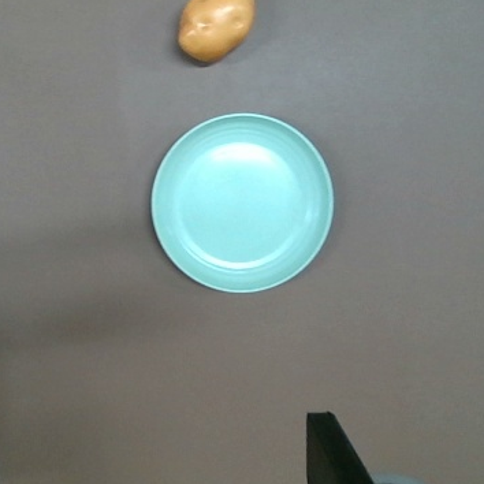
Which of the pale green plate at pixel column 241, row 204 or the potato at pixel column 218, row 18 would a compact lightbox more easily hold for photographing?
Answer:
the potato
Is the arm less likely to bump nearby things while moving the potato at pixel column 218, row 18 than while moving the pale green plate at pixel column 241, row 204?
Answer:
yes
